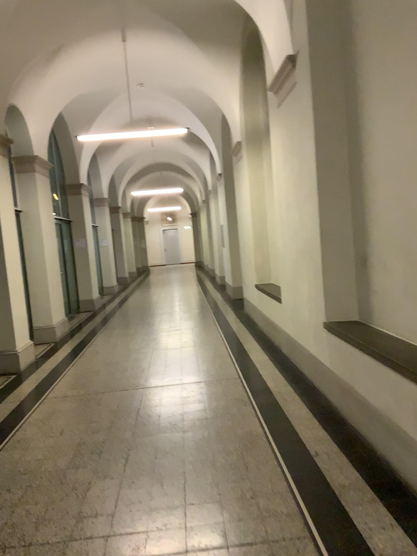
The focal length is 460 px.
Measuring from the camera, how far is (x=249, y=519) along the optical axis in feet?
7.93

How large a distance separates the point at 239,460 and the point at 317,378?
5.08ft

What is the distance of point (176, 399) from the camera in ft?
14.1

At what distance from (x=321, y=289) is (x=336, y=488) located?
1.72m

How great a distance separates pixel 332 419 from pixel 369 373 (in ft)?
2.44

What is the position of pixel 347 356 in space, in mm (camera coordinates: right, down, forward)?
(1051, 633, 3477)

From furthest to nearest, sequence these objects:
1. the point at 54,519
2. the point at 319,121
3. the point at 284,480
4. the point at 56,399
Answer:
the point at 56,399, the point at 319,121, the point at 284,480, the point at 54,519

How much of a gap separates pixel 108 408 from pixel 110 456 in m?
0.98

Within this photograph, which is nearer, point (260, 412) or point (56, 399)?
point (260, 412)

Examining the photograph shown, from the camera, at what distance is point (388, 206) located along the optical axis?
3.12 meters

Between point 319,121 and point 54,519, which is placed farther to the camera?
point 319,121

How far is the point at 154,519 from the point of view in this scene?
8.16ft

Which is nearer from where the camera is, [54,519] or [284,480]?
[54,519]

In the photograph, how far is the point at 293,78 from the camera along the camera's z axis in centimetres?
420

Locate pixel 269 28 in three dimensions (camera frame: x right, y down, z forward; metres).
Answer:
(0.58, -2.27, 4.32)

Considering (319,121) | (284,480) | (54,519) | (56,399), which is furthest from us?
(56,399)

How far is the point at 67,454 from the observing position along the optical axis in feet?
11.0

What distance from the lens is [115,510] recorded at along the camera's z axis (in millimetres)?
2600

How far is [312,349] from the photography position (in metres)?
4.38

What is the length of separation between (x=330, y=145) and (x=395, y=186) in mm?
938

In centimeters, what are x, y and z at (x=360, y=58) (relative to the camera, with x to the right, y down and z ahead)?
(111, -155, 336)

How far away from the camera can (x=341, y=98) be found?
3697 mm

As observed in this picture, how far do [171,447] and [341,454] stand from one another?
46.2 inches
